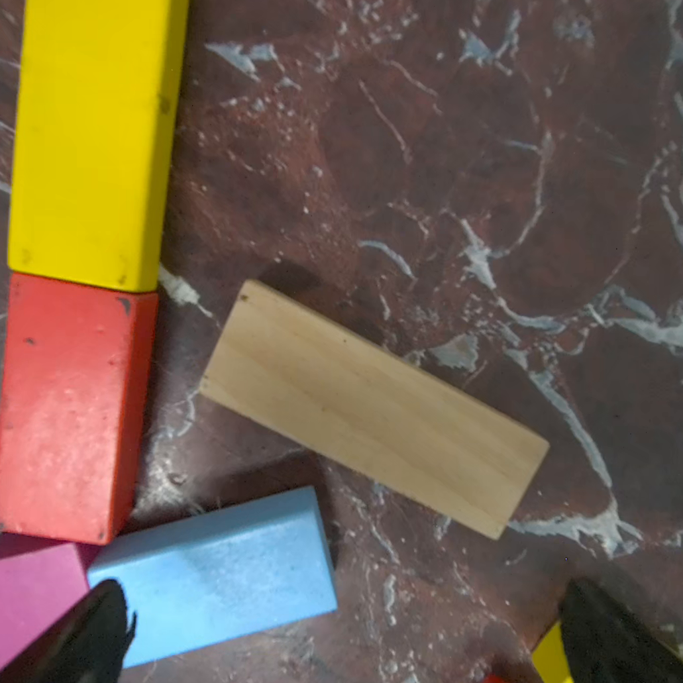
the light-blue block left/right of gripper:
left
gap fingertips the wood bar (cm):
4.1
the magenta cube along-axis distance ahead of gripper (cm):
1.3
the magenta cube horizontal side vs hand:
left
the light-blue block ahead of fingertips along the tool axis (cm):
1.7
